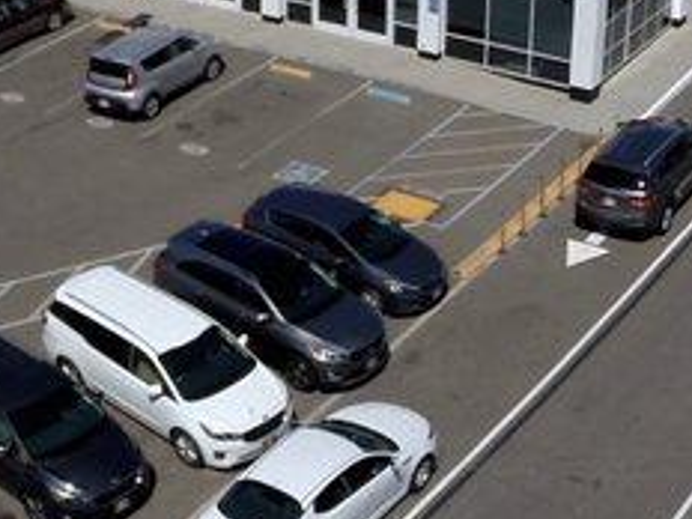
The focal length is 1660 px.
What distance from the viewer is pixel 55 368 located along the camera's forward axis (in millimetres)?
27645

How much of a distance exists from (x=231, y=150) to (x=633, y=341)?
11.1m

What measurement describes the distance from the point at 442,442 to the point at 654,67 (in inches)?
696

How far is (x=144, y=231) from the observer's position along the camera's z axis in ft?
113

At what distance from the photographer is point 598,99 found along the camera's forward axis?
40.8m

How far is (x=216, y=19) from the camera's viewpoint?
4530 centimetres

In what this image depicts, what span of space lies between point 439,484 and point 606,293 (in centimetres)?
722

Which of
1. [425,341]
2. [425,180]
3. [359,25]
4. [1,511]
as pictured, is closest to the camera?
[1,511]

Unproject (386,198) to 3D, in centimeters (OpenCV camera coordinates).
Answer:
(85, -132, 3603)

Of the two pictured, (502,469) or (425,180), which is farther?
(425,180)

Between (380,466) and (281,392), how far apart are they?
2.72m

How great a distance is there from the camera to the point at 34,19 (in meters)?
43.9

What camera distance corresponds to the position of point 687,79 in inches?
1661

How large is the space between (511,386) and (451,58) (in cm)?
1497

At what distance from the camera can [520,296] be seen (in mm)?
32530

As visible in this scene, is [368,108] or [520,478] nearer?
[520,478]

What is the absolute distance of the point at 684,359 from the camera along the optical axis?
30753 millimetres

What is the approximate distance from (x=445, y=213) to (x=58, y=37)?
1435cm

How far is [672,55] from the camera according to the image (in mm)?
43557

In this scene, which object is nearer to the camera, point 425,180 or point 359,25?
point 425,180

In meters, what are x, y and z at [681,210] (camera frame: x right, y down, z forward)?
(7.00, -1.06, 35.90)

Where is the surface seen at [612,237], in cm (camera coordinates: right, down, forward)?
(540, -48, 3474)

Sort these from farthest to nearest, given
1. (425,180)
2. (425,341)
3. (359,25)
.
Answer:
(359,25) > (425,180) > (425,341)
